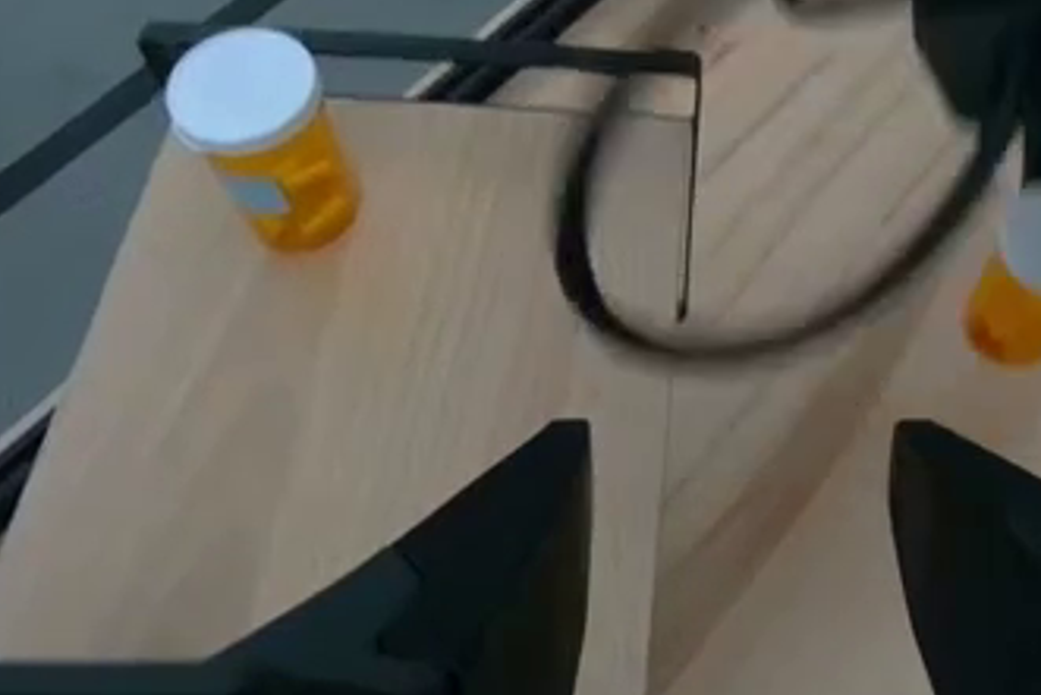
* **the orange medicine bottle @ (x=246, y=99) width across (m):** 0.037
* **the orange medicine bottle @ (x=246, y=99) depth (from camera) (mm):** 302
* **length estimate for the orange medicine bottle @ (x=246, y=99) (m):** 0.074
